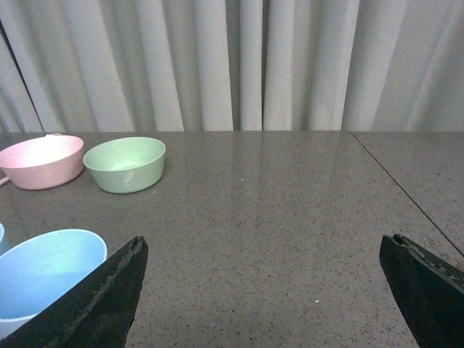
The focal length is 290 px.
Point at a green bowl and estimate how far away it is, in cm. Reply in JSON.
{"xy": [135, 174], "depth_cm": 39.2}
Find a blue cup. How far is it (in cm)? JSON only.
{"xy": [42, 267], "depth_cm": 22.1}
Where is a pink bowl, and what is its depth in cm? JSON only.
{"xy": [55, 170], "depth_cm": 41.1}
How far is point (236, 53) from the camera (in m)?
0.57
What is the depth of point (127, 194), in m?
0.41
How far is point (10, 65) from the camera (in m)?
0.57
